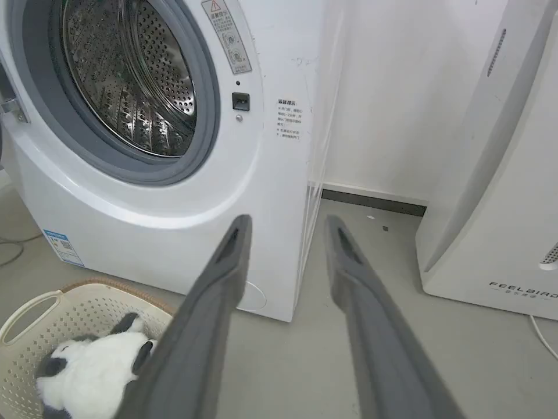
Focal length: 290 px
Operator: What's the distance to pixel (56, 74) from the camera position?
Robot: 48.6 cm, roughly.
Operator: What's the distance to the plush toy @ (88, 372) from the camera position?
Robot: 43.6 cm, roughly.
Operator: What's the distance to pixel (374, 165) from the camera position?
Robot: 90.8 cm, roughly.
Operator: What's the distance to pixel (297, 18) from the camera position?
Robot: 28.2 cm, roughly.
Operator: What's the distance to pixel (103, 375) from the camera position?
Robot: 43.6 cm, roughly.
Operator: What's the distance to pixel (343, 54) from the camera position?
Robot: 70.5 cm, roughly.
